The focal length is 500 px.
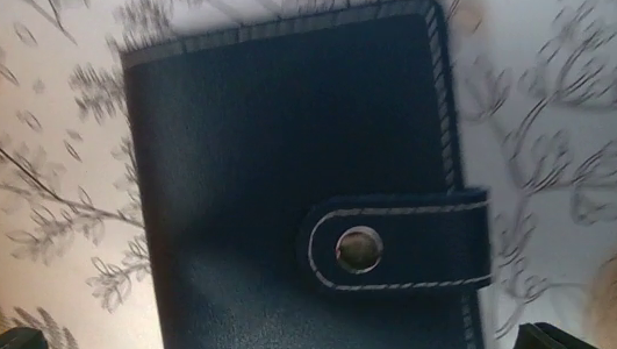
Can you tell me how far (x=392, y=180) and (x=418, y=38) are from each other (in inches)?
1.31

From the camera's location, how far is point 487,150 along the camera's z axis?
5.05 inches

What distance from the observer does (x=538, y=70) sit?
126mm

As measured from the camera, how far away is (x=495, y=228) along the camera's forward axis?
130mm

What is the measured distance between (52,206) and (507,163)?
0.401ft

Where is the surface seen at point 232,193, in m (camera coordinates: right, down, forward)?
(-0.018, 0.005, 0.119)

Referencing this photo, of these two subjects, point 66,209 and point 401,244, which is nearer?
point 401,244

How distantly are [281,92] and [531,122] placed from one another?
6.3cm

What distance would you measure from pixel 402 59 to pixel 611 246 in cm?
7.1

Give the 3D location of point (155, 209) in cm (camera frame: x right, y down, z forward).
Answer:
(-3.9, 0.9, 12.4)

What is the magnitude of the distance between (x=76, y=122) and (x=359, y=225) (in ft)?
0.268

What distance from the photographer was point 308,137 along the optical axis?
0.384ft

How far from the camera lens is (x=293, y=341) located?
12.0 centimetres

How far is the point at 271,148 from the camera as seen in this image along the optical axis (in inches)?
4.63

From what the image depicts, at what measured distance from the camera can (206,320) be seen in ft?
0.401

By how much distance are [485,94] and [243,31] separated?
0.203ft

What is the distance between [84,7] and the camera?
0.129m

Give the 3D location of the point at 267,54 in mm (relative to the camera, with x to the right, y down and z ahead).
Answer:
(-10, -28, 118)

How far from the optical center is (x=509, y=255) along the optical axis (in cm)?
13.1

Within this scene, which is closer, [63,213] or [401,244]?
[401,244]
